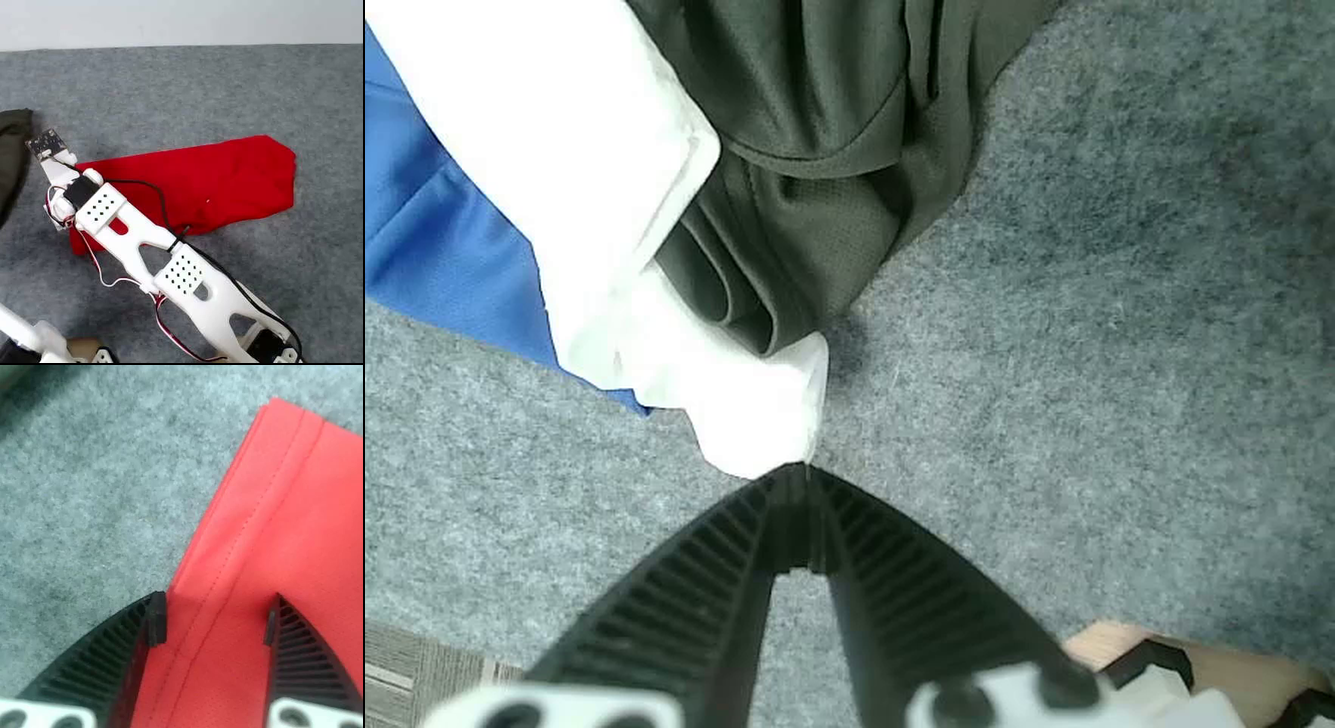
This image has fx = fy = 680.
What distance is the dark olive shirt @ [822, 137] from the camera at?
A. 6.6 inches
B. 3.4 inches
C. 24.1 inches
D. 12.6 inches
=> A. 6.6 inches
need distance the blue shirt @ [440, 257] to the dark olive shirt @ [822, 137]
A. 19.6 inches
B. 9.9 inches
C. 38.8 inches
D. 5.0 inches
=> D. 5.0 inches
The blue shirt @ [440, 257] — depth?
A. 8.2 inches
B. 38.6 inches
C. 17.8 inches
=> A. 8.2 inches
Quick one: depth of the surface at [1279, 675]?
A. 0.9 inches
B. 1.9 inches
C. 8.8 inches
D. 4.1 inches
=> C. 8.8 inches
Please estimate how far the surface at [722, 153] lies from the white shirt @ [592, 152].
A. 2.1 inches
B. 1.2 inches
=> B. 1.2 inches
Tell me the distance from the viewpoint to the white shirt @ [592, 152].
A. 6.1 inches
B. 3.0 inches
C. 4.3 inches
=> A. 6.1 inches
